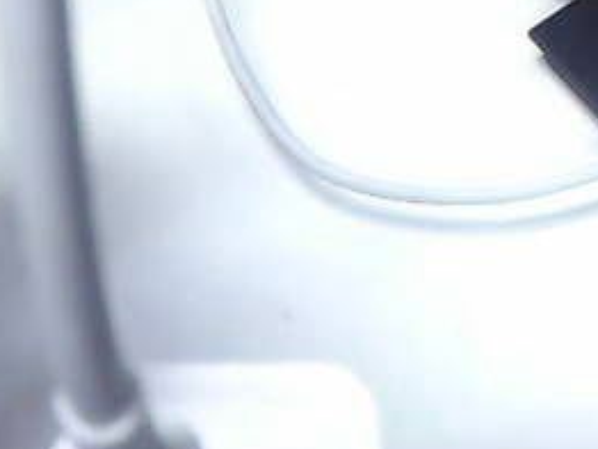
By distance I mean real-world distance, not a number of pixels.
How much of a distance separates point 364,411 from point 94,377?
29 mm

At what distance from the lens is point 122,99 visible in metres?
0.23

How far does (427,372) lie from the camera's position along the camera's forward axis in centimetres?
19.5

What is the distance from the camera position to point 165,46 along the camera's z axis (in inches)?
9.14

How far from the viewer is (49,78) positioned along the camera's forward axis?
0.06 metres

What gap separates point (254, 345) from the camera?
0.20 m

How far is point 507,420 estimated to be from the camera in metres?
0.19

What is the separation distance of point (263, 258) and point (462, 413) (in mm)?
48

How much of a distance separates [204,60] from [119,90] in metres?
0.02

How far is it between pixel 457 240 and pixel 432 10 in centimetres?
6.1

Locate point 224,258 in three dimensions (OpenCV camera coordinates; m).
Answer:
(-0.015, 0.007, 0.205)

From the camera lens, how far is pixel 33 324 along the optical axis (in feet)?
0.65

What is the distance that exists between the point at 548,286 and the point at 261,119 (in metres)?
0.07

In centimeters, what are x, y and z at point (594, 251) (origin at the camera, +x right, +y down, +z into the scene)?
(5.9, 0.5, 20.9)

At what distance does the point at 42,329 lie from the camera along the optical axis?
19.7cm

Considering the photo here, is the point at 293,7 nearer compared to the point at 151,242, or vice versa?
the point at 151,242

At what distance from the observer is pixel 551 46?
0.23m

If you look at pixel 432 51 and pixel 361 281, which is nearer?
pixel 361 281

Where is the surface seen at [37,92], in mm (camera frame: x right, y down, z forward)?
(-15, -8, 61)

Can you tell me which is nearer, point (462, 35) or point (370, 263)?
point (370, 263)
